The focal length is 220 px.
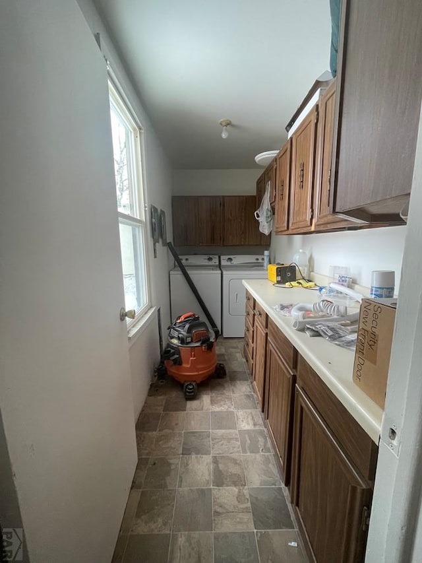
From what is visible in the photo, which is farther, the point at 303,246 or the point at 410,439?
the point at 303,246

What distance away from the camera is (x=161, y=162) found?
2.65m

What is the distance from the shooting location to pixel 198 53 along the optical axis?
134 centimetres

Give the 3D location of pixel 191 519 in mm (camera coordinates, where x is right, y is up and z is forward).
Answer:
(-94, -1151, 1081)

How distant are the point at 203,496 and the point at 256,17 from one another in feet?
8.09

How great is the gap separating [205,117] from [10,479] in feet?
8.16

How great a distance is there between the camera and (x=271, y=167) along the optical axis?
94.4 inches

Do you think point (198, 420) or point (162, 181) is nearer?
point (198, 420)

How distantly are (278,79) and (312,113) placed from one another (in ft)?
1.36

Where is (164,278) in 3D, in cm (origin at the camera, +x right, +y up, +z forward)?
(-58, 3, 281)

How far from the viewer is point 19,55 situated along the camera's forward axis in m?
0.50

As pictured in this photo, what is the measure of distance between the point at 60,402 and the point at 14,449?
156 millimetres

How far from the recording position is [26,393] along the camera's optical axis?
496mm

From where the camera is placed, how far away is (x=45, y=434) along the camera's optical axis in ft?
1.80

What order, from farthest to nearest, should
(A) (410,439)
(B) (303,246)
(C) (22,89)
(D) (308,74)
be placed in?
1. (B) (303,246)
2. (D) (308,74)
3. (C) (22,89)
4. (A) (410,439)

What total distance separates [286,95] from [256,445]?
2.56 m

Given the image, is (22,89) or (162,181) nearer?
(22,89)

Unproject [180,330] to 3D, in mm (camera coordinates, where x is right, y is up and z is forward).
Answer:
(-275, -447, 2049)

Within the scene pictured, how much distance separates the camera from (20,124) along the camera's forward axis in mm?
493

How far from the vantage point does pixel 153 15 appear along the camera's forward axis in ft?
3.63

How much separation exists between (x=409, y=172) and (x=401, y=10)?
0.33 m

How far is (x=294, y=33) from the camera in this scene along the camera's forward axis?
1.21 m

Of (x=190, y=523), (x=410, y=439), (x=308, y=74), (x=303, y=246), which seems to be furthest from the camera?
(x=303, y=246)
